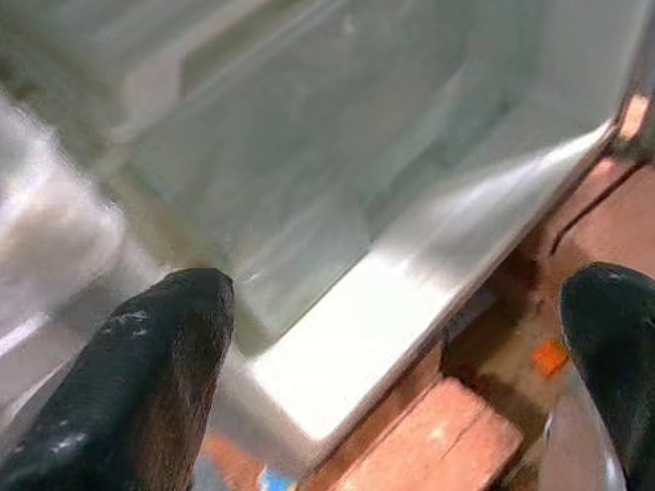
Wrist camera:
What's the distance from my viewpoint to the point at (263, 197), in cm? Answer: 37.6 cm.
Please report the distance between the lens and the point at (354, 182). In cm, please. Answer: 43.4 cm.
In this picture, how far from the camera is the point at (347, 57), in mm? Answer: 357 mm.
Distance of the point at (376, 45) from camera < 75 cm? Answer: Yes.
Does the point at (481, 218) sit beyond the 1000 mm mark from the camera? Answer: No.
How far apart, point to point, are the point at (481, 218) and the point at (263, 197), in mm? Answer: 218 mm.
